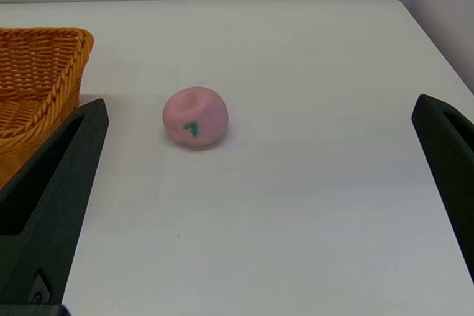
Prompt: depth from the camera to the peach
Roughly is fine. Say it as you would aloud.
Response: Three hundred fifty millimetres

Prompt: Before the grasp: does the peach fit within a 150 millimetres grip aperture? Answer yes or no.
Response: Yes

